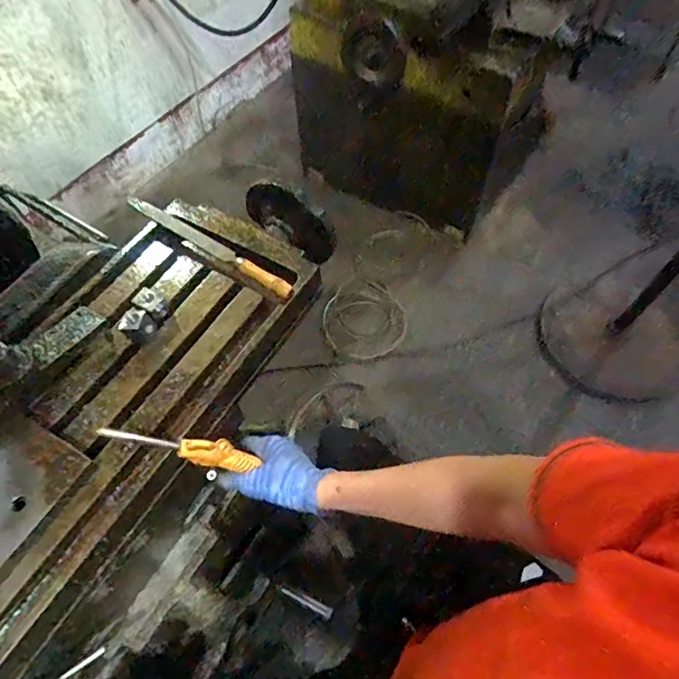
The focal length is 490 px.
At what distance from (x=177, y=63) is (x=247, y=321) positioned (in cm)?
165.1

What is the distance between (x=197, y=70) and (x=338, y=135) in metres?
0.708

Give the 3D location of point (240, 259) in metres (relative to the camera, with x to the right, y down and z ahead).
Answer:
(-0.123, -0.099, 0.602)

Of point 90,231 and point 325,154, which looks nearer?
point 90,231

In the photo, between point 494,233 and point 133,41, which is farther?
point 133,41

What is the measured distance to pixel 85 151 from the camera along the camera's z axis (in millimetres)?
1675

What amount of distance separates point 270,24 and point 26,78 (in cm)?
110.0

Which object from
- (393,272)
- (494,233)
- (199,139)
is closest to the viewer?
(494,233)

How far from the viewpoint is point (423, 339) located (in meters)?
1.451

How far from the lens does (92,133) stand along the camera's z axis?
166.5 cm

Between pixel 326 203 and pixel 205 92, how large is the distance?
69.3cm

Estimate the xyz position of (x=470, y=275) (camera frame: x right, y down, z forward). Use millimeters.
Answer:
(368, -180, 1370)

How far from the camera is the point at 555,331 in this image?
46.64 inches

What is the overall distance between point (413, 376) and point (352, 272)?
376 millimetres

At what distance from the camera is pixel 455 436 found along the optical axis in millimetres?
1290

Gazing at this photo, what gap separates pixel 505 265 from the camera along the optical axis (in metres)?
1.163

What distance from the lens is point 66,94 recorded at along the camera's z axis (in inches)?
60.79

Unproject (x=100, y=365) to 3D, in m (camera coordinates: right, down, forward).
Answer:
(-0.265, 0.029, 0.540)

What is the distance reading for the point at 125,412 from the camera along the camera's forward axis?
1.697 ft

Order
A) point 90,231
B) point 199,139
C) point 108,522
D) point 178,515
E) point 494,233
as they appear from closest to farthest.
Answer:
1. point 108,522
2. point 178,515
3. point 90,231
4. point 494,233
5. point 199,139

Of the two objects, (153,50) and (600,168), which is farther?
(153,50)

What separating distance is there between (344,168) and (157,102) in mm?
789

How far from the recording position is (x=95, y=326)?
54.6 centimetres
